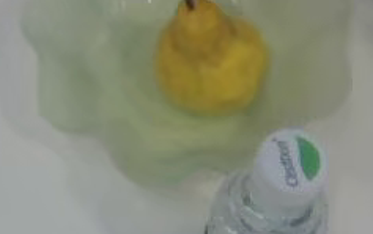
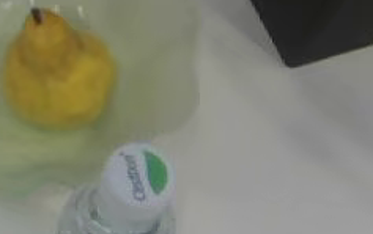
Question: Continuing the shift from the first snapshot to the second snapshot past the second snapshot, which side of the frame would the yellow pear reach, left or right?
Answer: left

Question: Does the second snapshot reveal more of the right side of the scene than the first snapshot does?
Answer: yes

